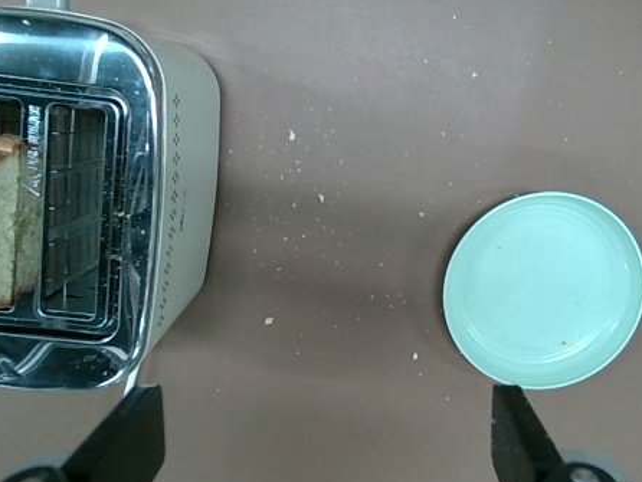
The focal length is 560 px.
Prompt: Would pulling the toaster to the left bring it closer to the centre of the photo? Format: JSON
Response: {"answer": "no"}

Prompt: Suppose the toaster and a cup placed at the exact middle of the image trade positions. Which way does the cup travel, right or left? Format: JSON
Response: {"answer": "left"}

